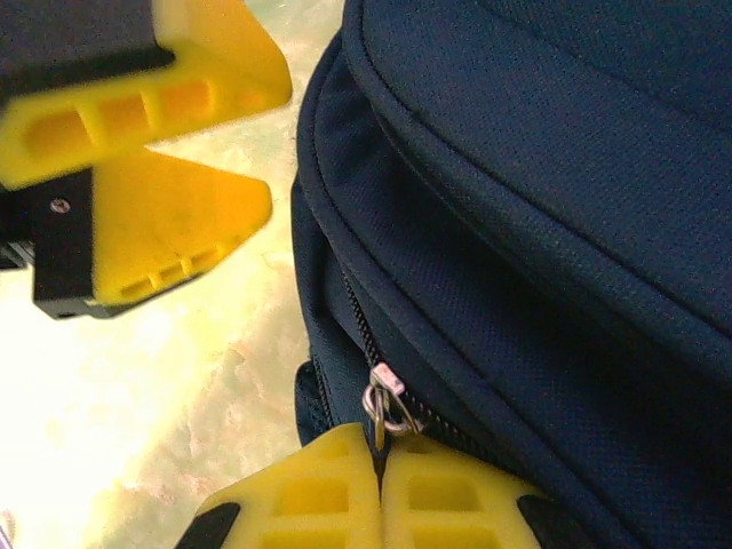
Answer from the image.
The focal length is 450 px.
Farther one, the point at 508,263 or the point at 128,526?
the point at 128,526
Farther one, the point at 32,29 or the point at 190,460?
the point at 190,460
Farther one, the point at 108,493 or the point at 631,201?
the point at 108,493
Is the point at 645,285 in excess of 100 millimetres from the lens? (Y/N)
N
